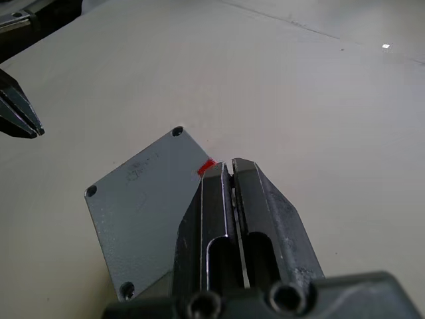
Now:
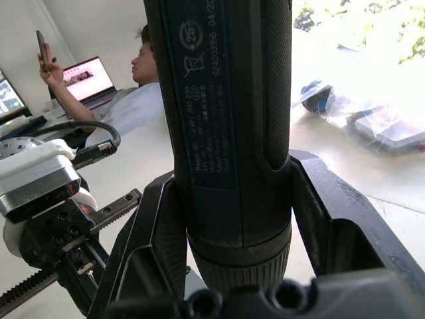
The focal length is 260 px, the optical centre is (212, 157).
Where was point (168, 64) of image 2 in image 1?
moved
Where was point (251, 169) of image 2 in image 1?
moved
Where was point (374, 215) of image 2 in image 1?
on the gripper
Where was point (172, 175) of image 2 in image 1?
on the gripper
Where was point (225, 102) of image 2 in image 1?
moved
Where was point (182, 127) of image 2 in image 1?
moved
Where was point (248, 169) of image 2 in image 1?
moved
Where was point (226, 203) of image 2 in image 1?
moved
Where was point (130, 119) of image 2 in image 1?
out of view
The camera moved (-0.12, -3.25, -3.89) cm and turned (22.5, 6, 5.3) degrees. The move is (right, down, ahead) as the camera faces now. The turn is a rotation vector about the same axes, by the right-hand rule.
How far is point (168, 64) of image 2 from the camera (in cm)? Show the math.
Match in image 1: it moved, so can't triangulate
Depth by eye: about 6.2 cm
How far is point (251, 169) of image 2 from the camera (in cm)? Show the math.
Match in image 1: it moved, so can't triangulate
Depth by eye: about 6.8 cm
